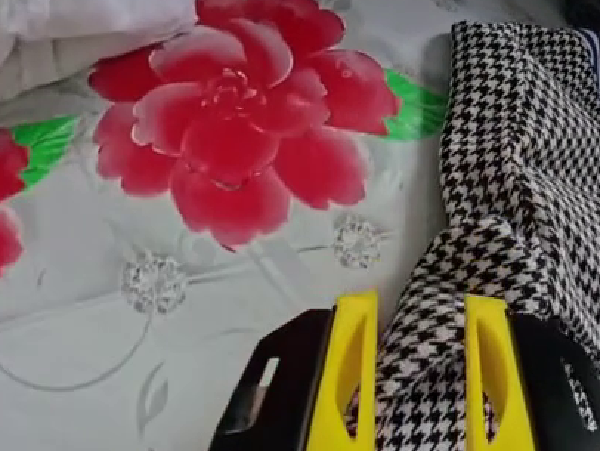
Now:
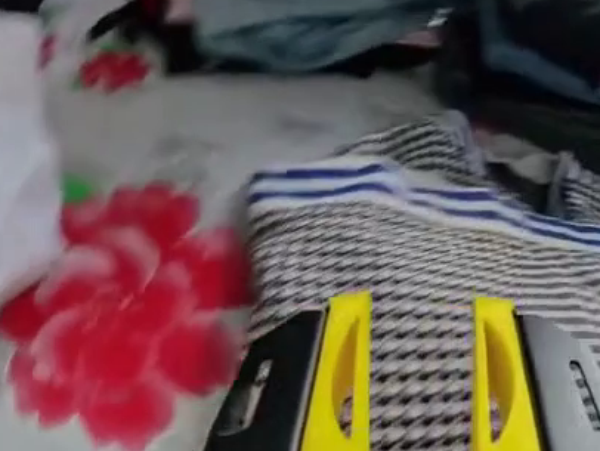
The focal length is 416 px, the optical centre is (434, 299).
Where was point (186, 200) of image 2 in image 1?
[330, 17]
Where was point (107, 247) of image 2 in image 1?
[238, 36]
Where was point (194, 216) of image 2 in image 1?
[336, 34]
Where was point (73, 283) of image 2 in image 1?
[196, 57]
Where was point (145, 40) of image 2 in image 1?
out of view
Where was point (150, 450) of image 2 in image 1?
[248, 246]
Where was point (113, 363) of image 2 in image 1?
[223, 149]
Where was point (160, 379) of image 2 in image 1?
[275, 177]
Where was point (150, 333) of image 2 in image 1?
[272, 130]
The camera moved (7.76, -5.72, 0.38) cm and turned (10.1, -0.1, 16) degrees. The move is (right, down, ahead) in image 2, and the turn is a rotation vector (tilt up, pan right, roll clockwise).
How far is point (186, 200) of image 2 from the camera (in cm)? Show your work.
Same point in image 1: (330, 17)
Lens distortion: too large to triangulate
Depth: about 31.7 cm
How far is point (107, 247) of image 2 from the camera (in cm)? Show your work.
Same point in image 1: (238, 36)
Lens distortion: too large to triangulate
Depth: about 26.6 cm
